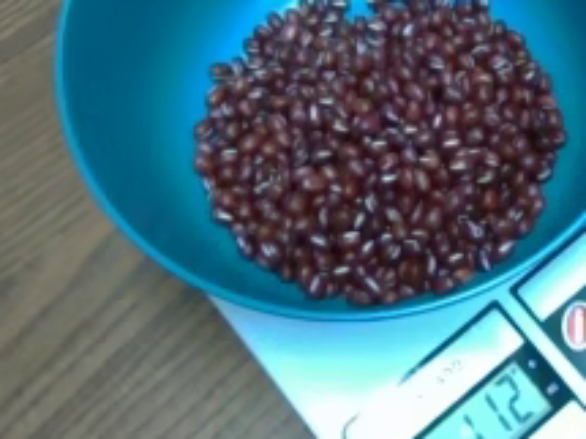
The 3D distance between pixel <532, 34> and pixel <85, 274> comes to 18.6cm.
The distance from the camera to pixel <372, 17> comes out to 30.9cm.
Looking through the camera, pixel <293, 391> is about 29.8cm away.
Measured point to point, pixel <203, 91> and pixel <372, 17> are 6.3cm apart.
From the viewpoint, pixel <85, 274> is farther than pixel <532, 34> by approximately 5.1cm.
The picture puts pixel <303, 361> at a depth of 29.9cm.
